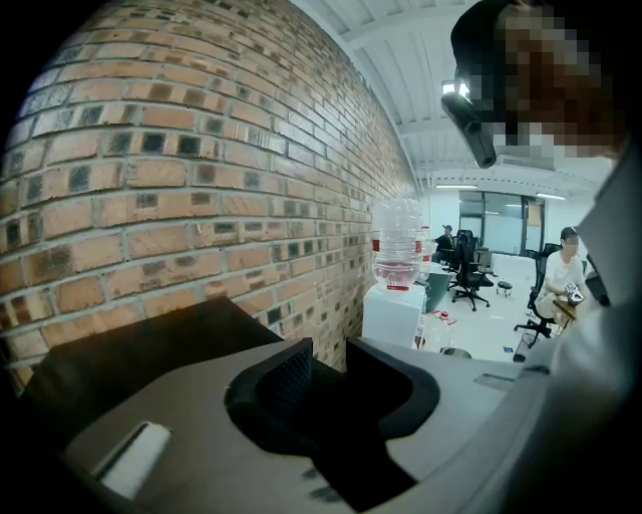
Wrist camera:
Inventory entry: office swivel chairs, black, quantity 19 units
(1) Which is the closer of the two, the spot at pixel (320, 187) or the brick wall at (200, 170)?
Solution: The brick wall at (200, 170).
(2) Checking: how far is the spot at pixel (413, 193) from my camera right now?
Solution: Roughly 290.9 centimeters.
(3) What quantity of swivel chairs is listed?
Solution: The entry lists 19 units.
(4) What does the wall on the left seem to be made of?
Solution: Brick with pale mortar
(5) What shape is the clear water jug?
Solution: Roughly cylindrical
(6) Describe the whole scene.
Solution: A wide-angle view shows a bright indoor workspace with a long textured wall along the left and black gripper jaws in the foreground. A large clear water bottle stands on a white unit near the middle. Farther back are office chairs, glass panels and people sitting down.
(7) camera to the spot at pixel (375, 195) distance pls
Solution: Roughly 97.5 centimeters.
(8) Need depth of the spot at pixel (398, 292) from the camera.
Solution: Roughly 67.9 centimeters.
